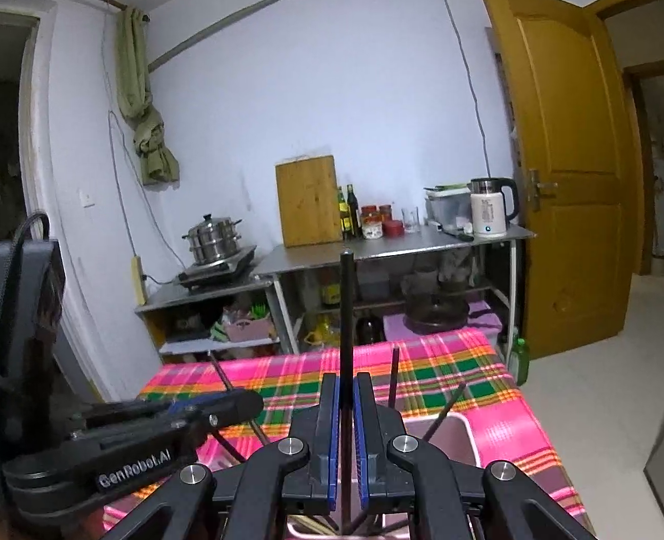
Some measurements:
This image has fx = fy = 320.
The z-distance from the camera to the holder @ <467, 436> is 0.2m.
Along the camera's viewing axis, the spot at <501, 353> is 1.3m out.
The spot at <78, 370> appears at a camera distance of 1.4m.
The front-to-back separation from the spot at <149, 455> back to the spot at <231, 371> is 0.5m.
